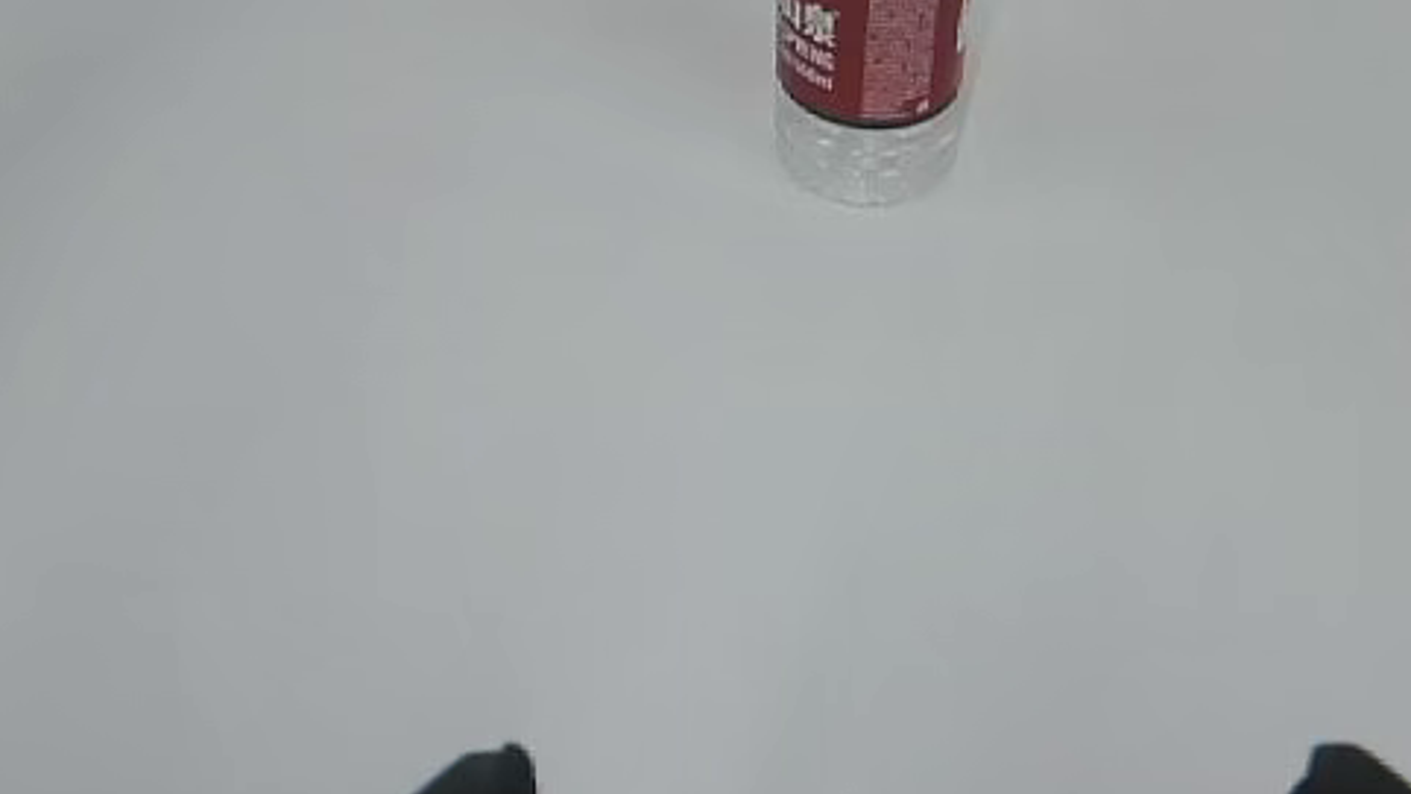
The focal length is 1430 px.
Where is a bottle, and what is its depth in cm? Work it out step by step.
Pixel: (876, 21)
Endpoints: (777, 24), (970, 24)
Size in pixels = 970 - 777 = 193 px
Actual size: about 6.0 cm
Distance = focal length * actual size / size in pixels = 1430 * 6.0 / 193 = 44.5 cm
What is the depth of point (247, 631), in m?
0.378
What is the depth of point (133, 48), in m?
0.506
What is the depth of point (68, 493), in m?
0.398
